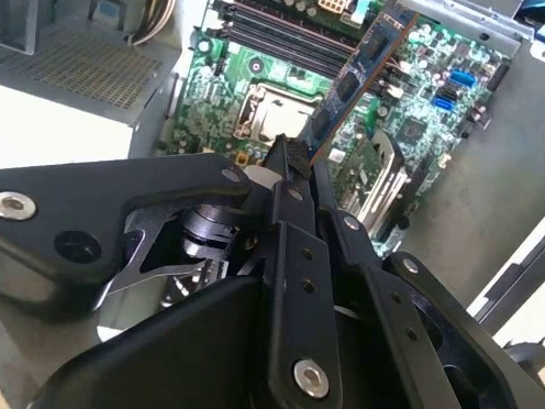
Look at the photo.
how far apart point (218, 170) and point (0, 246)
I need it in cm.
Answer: roughly 5.4 cm
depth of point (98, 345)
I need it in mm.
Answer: roughly 63 mm
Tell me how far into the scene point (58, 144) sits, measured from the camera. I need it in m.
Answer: roughly 0.228 m
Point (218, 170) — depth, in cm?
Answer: roughly 10.8 cm
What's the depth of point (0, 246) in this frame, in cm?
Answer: roughly 6.2 cm
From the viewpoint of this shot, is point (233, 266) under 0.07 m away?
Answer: no
